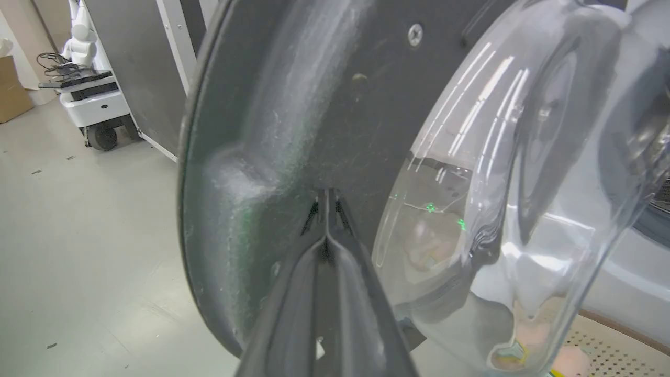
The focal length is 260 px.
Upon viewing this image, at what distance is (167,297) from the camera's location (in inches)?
27.43

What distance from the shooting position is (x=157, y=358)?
0.586 metres

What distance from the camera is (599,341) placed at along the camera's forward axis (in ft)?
1.414
